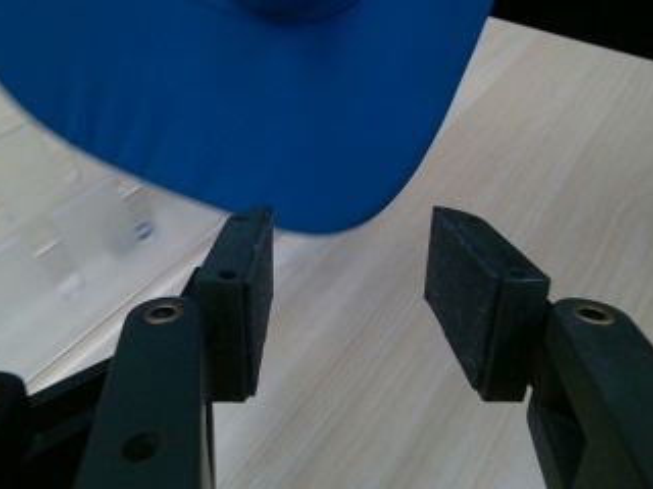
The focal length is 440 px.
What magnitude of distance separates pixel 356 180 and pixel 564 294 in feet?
0.411

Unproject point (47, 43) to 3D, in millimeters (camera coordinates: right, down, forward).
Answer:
(-99, -71, 155)

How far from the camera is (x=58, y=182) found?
23.0 centimetres

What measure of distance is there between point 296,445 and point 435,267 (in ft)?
0.351

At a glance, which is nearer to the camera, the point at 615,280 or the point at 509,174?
the point at 615,280

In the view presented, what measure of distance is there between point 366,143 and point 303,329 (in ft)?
0.304

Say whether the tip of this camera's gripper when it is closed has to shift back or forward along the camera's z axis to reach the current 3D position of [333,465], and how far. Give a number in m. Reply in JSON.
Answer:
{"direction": "forward", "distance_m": 0.058}

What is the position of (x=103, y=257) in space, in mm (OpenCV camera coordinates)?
(-98, 6, 193)

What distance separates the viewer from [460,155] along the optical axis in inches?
11.28

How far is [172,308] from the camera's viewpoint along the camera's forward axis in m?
0.075

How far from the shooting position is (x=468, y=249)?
8.9 centimetres

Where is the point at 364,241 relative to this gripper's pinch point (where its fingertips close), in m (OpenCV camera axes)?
(0.012, -0.004, 0.131)

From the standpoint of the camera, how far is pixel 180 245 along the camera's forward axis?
229mm

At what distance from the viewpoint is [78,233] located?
178mm

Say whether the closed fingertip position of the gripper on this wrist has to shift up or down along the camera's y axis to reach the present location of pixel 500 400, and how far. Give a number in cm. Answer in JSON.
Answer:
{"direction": "down", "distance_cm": 2.8}

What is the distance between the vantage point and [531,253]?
236 millimetres

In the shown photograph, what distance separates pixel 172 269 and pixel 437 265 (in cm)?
16.3

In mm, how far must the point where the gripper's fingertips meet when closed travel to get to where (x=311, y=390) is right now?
101

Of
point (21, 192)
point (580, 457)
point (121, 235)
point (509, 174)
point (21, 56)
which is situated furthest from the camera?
point (509, 174)

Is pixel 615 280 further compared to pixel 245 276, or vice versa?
pixel 615 280

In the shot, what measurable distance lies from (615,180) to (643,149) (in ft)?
0.135

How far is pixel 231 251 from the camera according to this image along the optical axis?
0.284 feet

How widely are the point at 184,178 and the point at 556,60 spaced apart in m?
0.335

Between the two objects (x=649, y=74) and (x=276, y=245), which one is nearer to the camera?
(x=276, y=245)

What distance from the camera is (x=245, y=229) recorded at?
97 millimetres

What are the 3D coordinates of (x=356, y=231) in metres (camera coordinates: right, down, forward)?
(0.016, -0.007, 0.247)

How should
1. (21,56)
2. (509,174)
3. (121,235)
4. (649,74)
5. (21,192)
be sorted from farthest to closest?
1. (649,74)
2. (509,174)
3. (21,192)
4. (121,235)
5. (21,56)
